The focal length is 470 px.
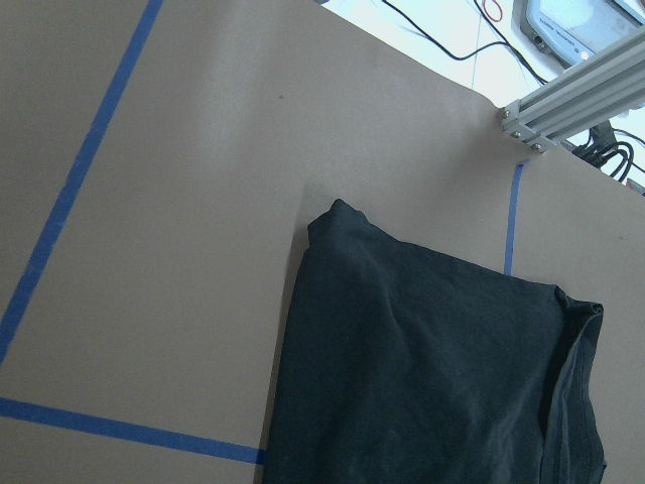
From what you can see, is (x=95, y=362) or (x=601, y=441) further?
(x=601, y=441)

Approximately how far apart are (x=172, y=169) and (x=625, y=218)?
56.3 centimetres

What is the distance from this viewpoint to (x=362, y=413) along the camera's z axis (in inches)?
14.33

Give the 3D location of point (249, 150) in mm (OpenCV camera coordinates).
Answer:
(-61, -78, 388)

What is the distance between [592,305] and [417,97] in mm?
293

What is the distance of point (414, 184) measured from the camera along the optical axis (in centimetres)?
45.9

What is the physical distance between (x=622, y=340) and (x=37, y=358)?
586 mm

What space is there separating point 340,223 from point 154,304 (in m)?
0.157

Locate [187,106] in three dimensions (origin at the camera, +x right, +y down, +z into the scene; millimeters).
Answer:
(-107, -110, 372)

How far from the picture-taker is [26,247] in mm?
300

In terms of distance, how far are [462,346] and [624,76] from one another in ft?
0.940

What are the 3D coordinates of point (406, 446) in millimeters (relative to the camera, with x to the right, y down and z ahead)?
(67, 162, 377)

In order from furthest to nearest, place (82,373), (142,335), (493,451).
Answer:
(493,451)
(142,335)
(82,373)

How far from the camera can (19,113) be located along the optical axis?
1.039 feet

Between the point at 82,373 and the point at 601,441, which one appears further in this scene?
the point at 601,441

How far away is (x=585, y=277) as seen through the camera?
0.541 metres

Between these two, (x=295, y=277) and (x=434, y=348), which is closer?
(x=295, y=277)

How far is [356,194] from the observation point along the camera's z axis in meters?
0.426

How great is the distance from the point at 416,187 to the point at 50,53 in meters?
0.322

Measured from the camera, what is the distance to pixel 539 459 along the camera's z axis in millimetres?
440

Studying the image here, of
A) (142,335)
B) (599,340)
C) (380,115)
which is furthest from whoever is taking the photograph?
(599,340)

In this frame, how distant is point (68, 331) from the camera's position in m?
0.300

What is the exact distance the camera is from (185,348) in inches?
12.98
